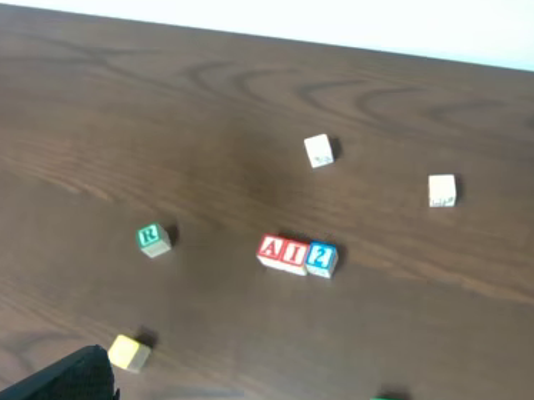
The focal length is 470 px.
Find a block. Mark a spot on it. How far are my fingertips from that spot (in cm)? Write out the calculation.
Where the fingertips would meet: at (330, 381), depth ≈ 9.5 cm
Block: at (127, 355), depth ≈ 52.4 cm
Forward = object depth - fingertip depth = 52.4 - 9.5 = 42.9 cm
Right of the fingertips ≈ -23.1 cm
Down from the fingertips ≈ 12.9 cm
Distance = √(forward² + right² + down²) = √(42.9² + (-23.1)² + 12.9²) = 50.4 cm
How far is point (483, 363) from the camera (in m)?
0.495
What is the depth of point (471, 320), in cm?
51.8
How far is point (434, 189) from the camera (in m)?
0.570
